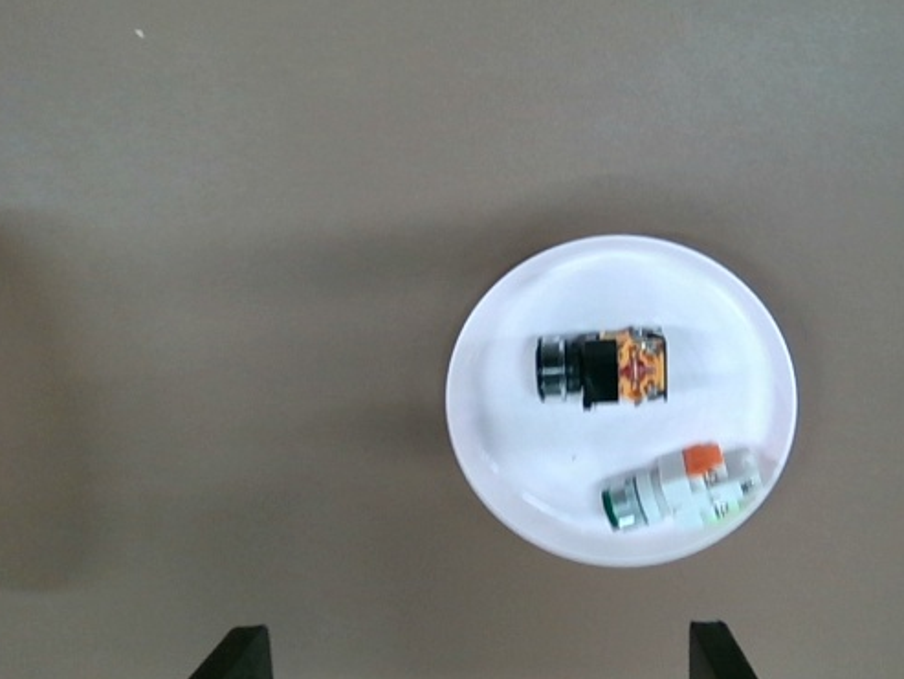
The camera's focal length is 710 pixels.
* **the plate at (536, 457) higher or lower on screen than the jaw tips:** Higher.
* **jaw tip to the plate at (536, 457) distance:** 9.8 in.
